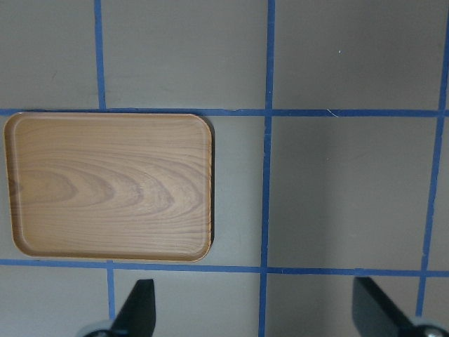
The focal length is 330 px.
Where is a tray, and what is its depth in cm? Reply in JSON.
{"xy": [106, 185], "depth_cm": 49.3}
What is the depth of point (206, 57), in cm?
46.0
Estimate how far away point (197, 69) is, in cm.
46.3
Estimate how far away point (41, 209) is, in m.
0.503
